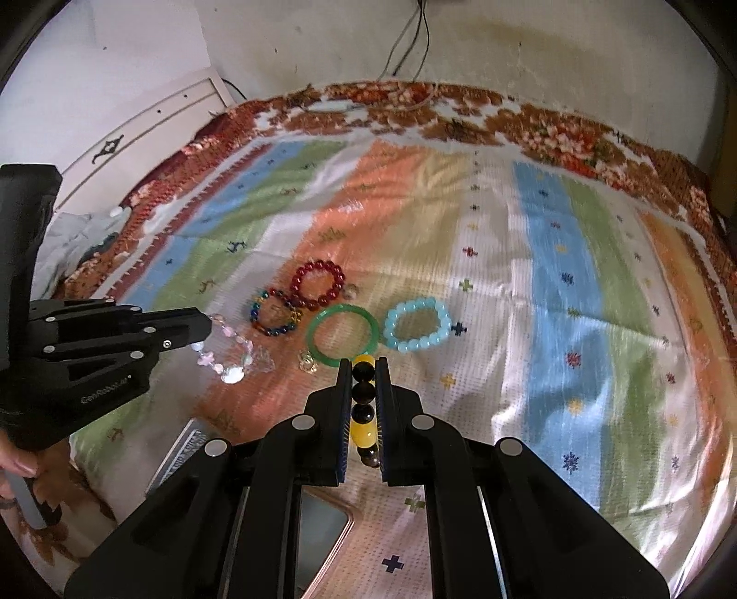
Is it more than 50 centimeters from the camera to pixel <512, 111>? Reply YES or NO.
YES
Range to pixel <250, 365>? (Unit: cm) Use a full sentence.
The range from the camera to pixel <250, 365> is 27.5 centimeters.
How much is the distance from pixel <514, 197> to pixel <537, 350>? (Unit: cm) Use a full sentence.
The estimated distance from pixel <537, 350> to pixel <514, 197> is 29.0 centimeters.
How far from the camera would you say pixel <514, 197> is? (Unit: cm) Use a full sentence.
Pixel <514, 197> lies at roughly 41.6 centimeters from the camera.
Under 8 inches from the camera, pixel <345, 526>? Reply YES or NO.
YES
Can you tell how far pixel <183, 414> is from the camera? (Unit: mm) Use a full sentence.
The distance between the lens and pixel <183, 414> is 236 millimeters.
